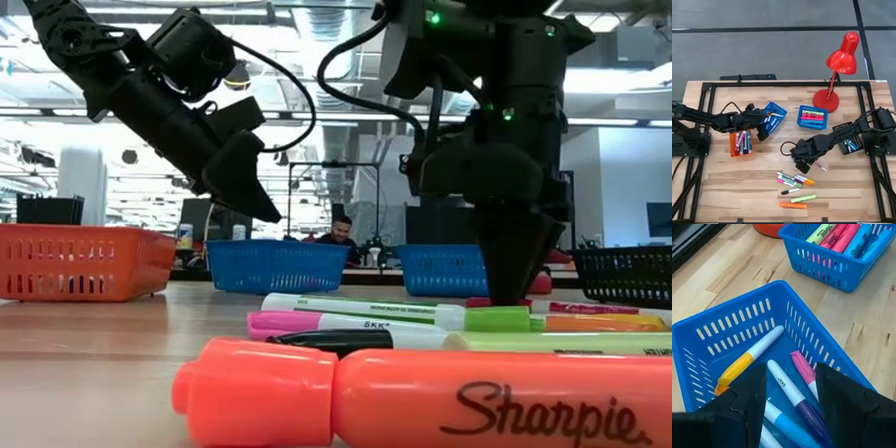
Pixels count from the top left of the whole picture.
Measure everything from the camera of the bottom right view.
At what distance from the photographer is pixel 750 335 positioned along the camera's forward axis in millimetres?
219

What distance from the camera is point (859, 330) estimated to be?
0.724 feet

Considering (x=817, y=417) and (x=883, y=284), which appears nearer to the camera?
(x=817, y=417)

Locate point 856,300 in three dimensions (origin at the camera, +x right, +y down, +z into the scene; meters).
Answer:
(0.086, -0.042, 0.244)

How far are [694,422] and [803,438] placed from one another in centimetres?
13.5

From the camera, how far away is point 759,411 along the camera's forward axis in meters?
0.08

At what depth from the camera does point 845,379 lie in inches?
3.34

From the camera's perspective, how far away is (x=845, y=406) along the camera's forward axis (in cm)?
7.3

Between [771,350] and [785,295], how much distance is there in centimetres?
6.0

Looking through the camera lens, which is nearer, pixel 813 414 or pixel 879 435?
pixel 879 435

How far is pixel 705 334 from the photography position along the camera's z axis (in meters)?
0.18

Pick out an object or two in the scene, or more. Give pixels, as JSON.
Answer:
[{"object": "blue basket", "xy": [708, 336]}]

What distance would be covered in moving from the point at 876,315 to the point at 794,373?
116 mm

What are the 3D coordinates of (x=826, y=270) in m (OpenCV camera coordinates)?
(0.050, -0.078, 0.242)

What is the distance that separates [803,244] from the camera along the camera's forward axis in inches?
9.11

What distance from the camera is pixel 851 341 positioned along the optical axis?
214 mm

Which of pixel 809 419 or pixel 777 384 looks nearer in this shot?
pixel 809 419

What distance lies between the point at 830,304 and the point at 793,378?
104mm
